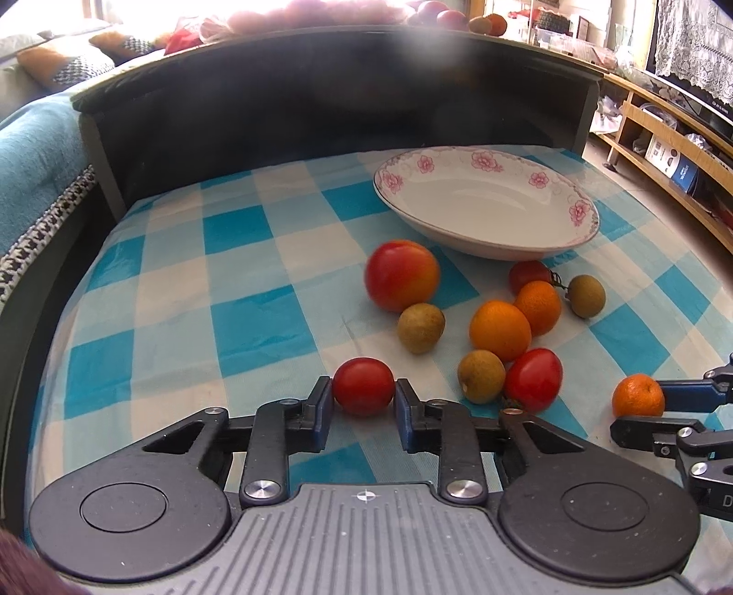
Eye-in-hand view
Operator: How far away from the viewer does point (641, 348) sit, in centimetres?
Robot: It's 18.3cm away.
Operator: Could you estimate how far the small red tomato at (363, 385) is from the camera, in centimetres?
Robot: Close to 14.0cm.
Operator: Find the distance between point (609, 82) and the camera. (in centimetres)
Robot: Depth: 92.5cm.
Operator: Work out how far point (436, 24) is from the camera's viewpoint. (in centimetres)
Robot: About 29.7cm.
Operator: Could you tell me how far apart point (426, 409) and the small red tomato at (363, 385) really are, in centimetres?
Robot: approx 3.6cm
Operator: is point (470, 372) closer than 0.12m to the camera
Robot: no
